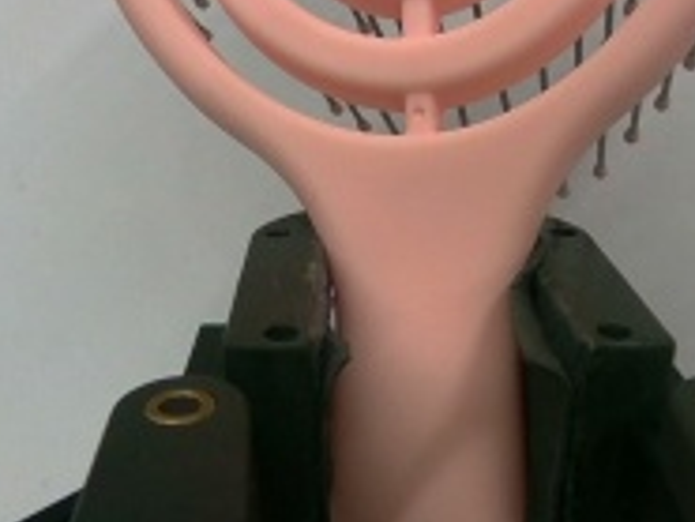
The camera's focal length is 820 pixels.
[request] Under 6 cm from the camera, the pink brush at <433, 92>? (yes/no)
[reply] No.
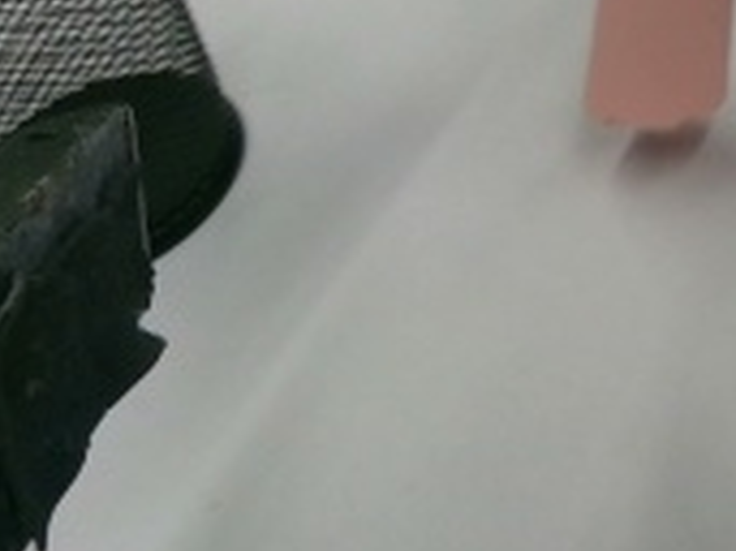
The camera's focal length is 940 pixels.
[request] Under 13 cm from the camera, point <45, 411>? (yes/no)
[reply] Yes.
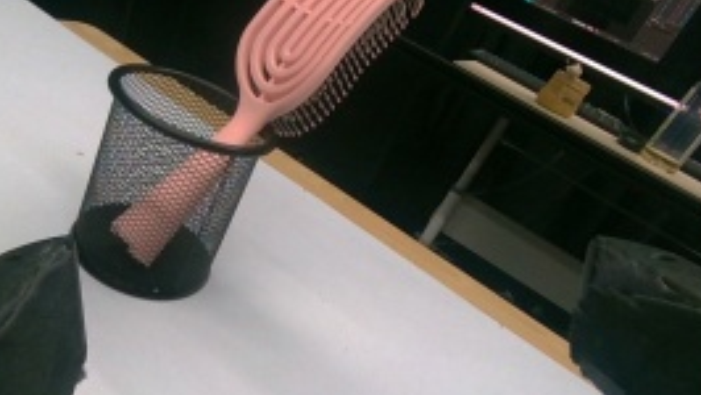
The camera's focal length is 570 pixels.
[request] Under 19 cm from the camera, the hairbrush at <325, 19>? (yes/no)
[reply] No.
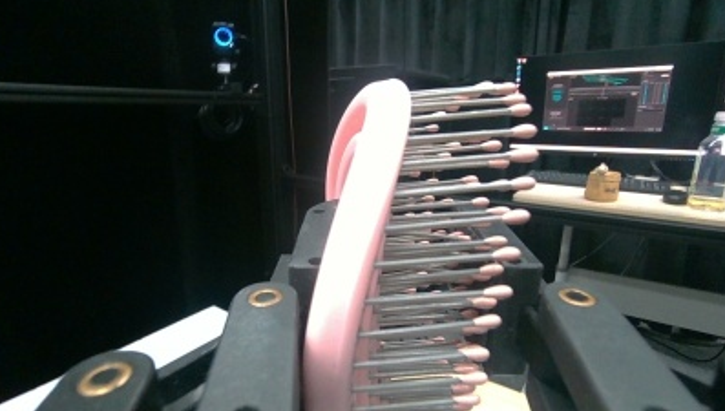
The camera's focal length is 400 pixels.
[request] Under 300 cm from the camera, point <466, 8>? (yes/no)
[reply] Yes.
